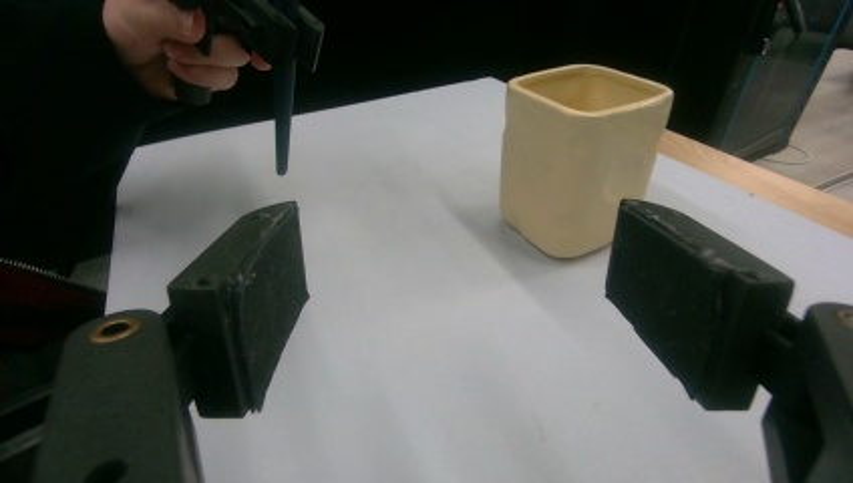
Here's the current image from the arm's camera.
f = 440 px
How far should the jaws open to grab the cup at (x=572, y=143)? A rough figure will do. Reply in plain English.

The width across the cup at (x=572, y=143) works out to 10 cm.

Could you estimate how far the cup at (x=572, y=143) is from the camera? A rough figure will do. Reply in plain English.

The camera is separated from the cup at (x=572, y=143) by 25 cm.

